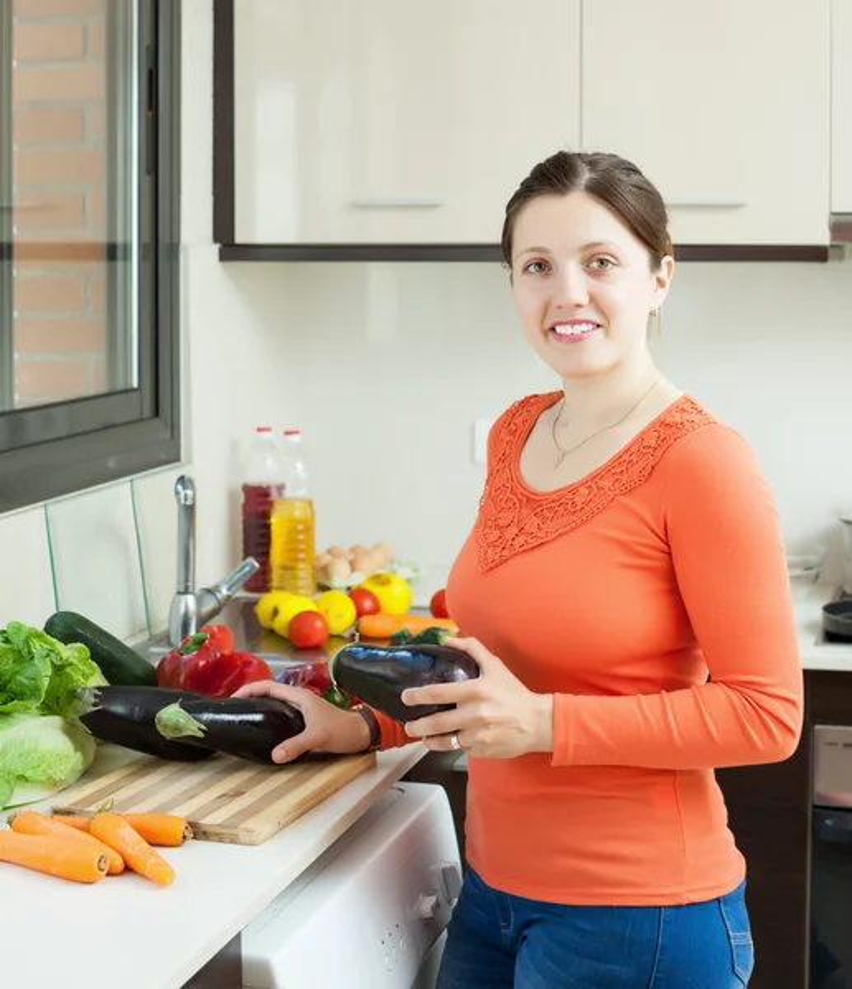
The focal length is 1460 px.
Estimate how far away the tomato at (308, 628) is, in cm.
237.7
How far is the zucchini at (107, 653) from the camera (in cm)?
190.7
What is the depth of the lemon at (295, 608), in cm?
243.9
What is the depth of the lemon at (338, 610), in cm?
244.7
